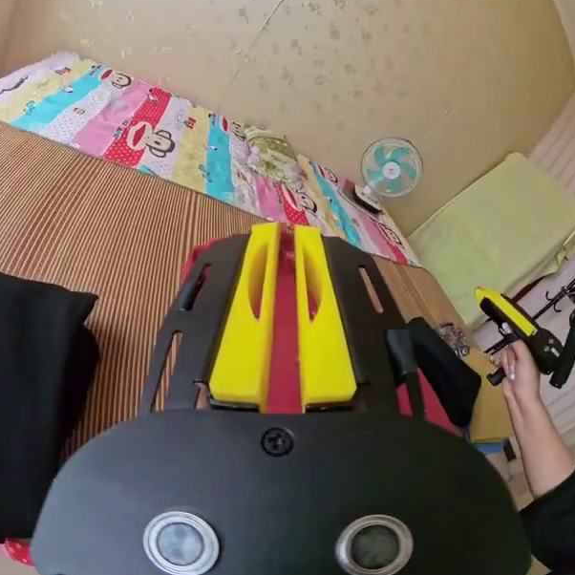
Q1. Which has the lower depth value, pixel (x=68, y=308) or pixel (x=370, y=216)?
A1. Pixel (x=68, y=308) is in front.

Q2. From where this photo was taken, how far away is pixel (x=74, y=267)?
A2. 49.7 cm, roughly.

Q3. Does the gap between the lens and pixel (x=66, y=292) exceed 94 cm?
A3. No

Q4. Pixel (x=58, y=181): less than 100 cm from camera?
A4. Yes

Q5. Tell me whether pixel (x=180, y=6) is closer to the camera than pixel (x=405, y=114).
A5. Yes

